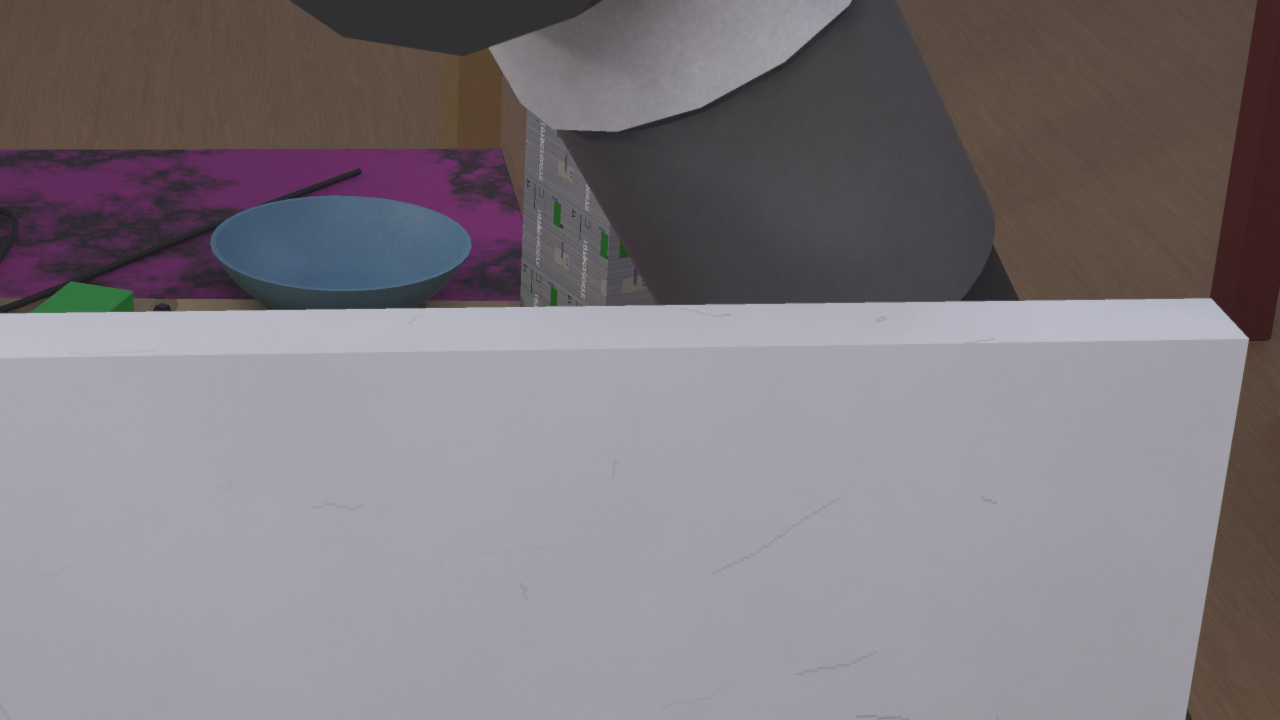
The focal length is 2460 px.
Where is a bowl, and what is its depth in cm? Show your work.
Position in the image: (340, 252)
Endpoints: (213, 253), (468, 253)
Size in pixels = 468 - 213 = 255 px
Actual size: about 14.6 cm
Distance = focal length * actual size / size in pixels = 2460 * 14.6 / 255 = 140.8 cm
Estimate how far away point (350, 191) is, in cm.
160.0
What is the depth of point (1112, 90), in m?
3.990
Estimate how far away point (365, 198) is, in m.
1.479
